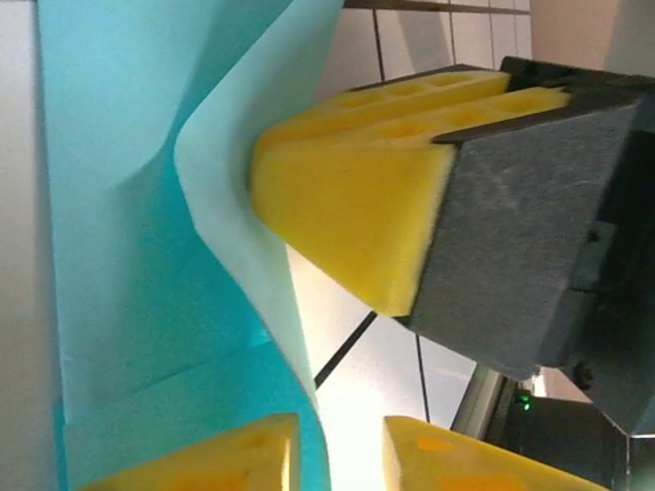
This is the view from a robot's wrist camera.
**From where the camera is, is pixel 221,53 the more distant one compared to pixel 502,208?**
Yes

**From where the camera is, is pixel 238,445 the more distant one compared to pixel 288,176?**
No

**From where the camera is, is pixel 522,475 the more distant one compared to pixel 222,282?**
No

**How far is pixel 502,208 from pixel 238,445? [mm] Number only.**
58

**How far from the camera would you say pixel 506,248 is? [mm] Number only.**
95

